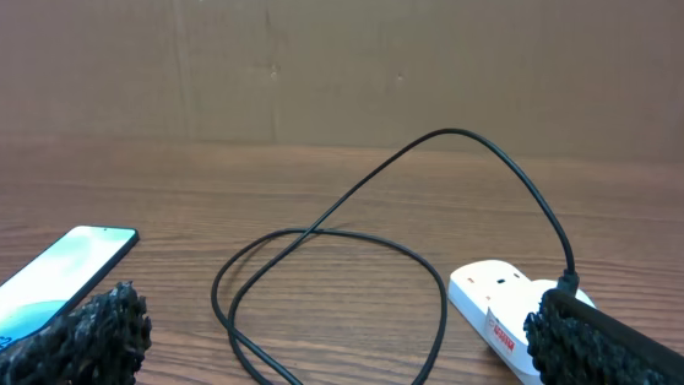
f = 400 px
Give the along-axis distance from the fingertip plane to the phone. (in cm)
around 19.1 cm
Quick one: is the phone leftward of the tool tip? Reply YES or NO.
YES
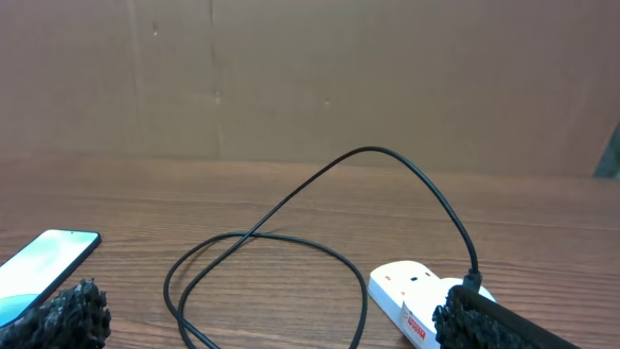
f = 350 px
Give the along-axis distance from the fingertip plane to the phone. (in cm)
around 19.8 cm
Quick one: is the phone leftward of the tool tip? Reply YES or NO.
YES
